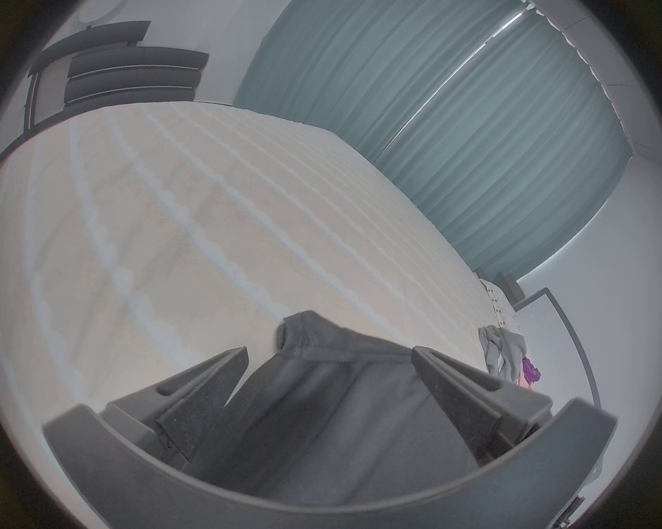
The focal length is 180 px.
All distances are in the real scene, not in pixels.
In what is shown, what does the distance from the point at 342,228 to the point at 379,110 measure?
1.360 meters

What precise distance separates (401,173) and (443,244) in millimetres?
710

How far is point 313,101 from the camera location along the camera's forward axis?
1.158 meters

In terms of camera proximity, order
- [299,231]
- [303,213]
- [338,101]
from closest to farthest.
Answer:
1. [299,231]
2. [303,213]
3. [338,101]

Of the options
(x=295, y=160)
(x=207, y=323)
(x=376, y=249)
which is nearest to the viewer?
(x=207, y=323)

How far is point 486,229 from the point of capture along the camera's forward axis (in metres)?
1.157

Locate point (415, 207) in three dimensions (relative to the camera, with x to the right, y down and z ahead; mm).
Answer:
(509, -342, 983)

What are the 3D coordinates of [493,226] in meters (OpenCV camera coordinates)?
(1.321, -0.314, 1.117)

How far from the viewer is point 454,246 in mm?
1342

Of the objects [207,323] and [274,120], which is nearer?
[207,323]

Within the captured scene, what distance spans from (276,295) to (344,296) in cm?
8.2

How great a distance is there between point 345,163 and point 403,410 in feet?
2.347

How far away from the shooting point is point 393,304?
25.4 cm

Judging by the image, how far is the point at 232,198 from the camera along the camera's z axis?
7.56 inches

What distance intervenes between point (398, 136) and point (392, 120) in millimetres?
128

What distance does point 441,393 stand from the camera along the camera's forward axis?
0.060 metres

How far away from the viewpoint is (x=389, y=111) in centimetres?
102.0

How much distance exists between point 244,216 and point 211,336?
0.444ft

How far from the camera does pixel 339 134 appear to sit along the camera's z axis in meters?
1.246

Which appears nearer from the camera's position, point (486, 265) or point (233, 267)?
point (233, 267)

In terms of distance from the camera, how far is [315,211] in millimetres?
279

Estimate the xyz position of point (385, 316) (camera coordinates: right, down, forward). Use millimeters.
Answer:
(74, 70, 230)

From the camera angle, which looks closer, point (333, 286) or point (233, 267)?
point (233, 267)
